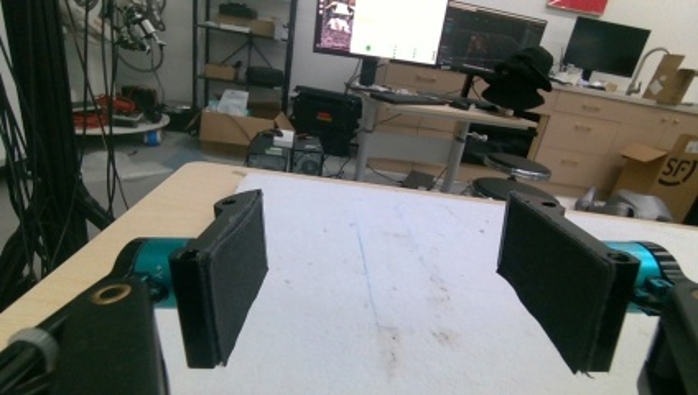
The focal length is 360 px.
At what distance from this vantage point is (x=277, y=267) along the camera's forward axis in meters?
0.279

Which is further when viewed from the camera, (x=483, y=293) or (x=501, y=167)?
(x=501, y=167)

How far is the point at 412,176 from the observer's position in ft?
8.915

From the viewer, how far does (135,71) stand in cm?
292.4

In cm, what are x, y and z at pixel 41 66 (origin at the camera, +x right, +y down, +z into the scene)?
(-75.9, -32.3, 87.6)

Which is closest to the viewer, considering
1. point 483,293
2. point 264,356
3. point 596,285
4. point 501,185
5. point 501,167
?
point 596,285

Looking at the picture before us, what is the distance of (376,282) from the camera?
284 mm

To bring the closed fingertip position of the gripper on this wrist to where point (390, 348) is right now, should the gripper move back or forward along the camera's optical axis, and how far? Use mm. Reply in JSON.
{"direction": "forward", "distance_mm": 108}

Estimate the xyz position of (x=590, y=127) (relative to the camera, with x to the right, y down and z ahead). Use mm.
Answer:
(1952, -567, 2870)

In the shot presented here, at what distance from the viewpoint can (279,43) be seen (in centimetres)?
316.2

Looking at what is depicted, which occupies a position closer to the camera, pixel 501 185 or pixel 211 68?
pixel 501 185

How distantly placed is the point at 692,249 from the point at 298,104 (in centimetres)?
269.8

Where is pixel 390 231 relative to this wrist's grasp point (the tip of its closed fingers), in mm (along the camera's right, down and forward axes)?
(34, 28, 261)

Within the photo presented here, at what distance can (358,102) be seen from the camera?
285.2 centimetres

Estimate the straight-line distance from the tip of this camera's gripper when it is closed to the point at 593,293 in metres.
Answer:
0.059

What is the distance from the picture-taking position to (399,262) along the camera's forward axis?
0.318 m

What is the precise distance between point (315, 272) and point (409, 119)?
2580 millimetres

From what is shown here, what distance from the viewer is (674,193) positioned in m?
2.636

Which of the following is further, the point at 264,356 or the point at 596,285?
the point at 264,356

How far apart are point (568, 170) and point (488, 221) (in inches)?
120.72

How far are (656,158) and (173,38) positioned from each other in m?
3.836

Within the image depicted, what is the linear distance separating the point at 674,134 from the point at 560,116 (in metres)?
0.989

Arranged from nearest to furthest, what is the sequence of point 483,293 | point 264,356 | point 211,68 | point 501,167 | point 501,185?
point 264,356 < point 483,293 < point 501,185 < point 501,167 < point 211,68

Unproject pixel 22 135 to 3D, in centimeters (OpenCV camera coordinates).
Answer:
(-76.5, -14.5, 83.0)

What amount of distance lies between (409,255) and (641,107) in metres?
3.468

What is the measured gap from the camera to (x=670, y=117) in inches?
112.73

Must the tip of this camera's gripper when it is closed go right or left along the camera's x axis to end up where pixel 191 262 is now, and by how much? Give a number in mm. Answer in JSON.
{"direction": "left", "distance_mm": 39}
